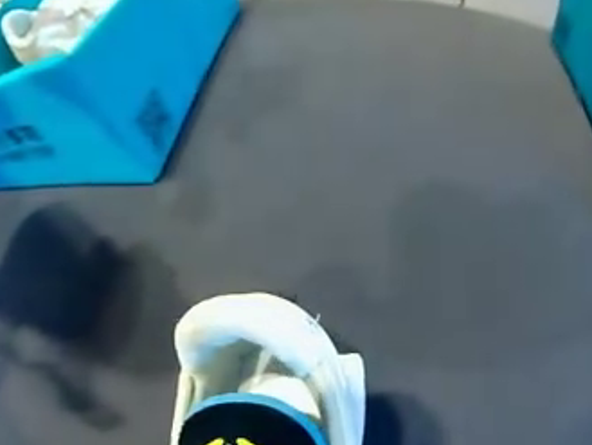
Nearer to camera: the spot at (260,24), or the spot at (493,281)?
the spot at (493,281)
How far off is the spot at (304,208) from whoever took this picture?
27.3 cm
What distance separates the spot at (83,260) from the camera?
27.6 cm
Please compute the straight-line distance between the spot at (450,27) and the spot at (191,254).
39.0 cm
Do you think the spot at (450,27) or the spot at (191,254) is closer to the camera?
the spot at (191,254)
How much distance separates the camera from the spot at (143,312)?
24.5 cm
In the actual world, the spot at (304,208) is how far from the spot at (260,24)?
28.0 cm
